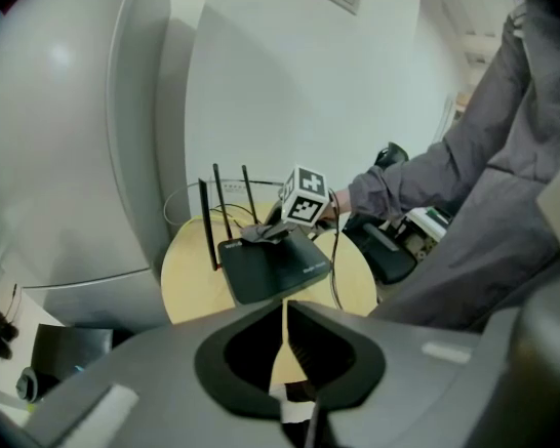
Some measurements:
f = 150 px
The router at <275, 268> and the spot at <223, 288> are 12.2 centimeters apart.
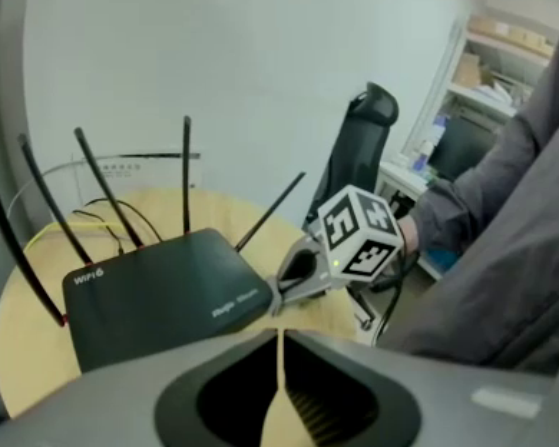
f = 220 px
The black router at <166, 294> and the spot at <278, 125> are 55.3 centimeters apart.
